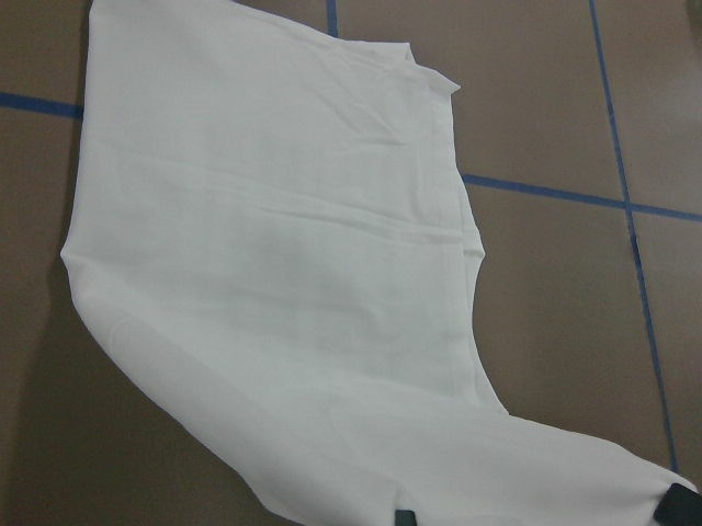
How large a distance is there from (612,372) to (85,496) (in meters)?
0.501

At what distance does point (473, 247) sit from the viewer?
49.3 centimetres

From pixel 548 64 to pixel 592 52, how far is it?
0.100 m

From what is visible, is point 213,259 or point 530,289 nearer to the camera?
point 213,259

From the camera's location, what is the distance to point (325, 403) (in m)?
0.382

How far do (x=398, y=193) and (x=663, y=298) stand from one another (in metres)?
0.380

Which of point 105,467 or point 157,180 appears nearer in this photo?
point 105,467

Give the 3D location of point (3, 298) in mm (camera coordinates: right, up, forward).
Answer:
(-215, -20, 314)

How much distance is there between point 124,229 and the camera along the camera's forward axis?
0.352 m

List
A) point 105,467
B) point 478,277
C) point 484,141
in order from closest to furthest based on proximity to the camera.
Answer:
point 105,467 → point 478,277 → point 484,141

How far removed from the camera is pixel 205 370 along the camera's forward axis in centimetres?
30.7

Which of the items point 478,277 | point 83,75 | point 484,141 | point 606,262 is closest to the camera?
point 83,75

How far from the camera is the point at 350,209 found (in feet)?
1.440

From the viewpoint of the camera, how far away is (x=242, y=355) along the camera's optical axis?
1.211 feet

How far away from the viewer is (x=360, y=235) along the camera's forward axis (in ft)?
1.438

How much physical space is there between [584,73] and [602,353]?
0.355 meters

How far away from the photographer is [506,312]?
49.6 centimetres

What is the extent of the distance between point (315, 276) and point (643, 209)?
0.463 meters

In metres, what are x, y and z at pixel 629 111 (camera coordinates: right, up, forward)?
(0.368, 0.206, 0.676)

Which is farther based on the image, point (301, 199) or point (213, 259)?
point (301, 199)

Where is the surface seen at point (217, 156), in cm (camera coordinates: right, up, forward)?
(-10.4, 8.5, 39.5)

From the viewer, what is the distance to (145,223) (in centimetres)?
35.9

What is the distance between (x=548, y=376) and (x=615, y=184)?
0.275m
